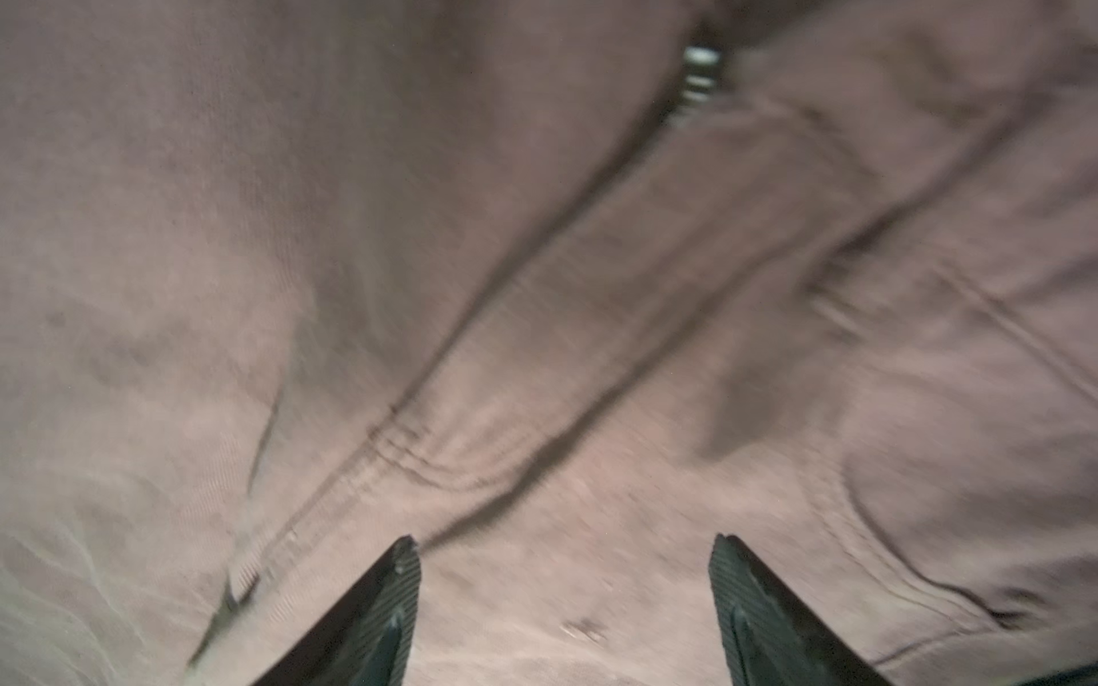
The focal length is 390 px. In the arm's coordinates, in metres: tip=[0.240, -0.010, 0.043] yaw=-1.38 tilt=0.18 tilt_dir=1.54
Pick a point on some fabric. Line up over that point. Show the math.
Fabric: pixel (386, 296)
Where the gripper would land: (579, 450)
Error right in the image ≈ -0.059 m
Error up in the image ≈ 0.048 m
Image right, in the arm's axes = (cos(yaw), sin(yaw)) = (cos(-1.38), sin(-1.38)) = (0.190, -0.982)
Image up, in the arm's axes = (-sin(yaw), cos(yaw)) = (0.982, 0.190)
Move = error right × image right + error up × image up = -0.059 × (0.190, -0.982) + 0.048 × (0.982, 0.190) = (0.036, 0.067) m
New position = tip + move = (0.240, -0.010) + (0.036, 0.067) = (0.276, 0.057) m
Distance to move = √(0.036² + 0.067²) = 0.076 m
Lined up to begin with (within 0.02 m)? 0.076 ≥ 0.02, so no
